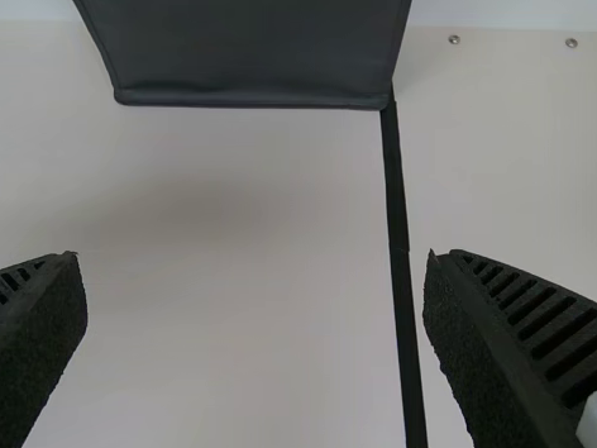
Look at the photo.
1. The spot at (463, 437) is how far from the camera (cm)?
39.6 cm
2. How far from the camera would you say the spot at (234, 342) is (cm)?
42.4 cm
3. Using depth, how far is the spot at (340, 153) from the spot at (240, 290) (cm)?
17.5 cm
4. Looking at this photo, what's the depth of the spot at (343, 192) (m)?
0.491 m
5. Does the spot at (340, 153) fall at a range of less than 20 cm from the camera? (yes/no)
no
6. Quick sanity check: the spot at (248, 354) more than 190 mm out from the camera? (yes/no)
yes
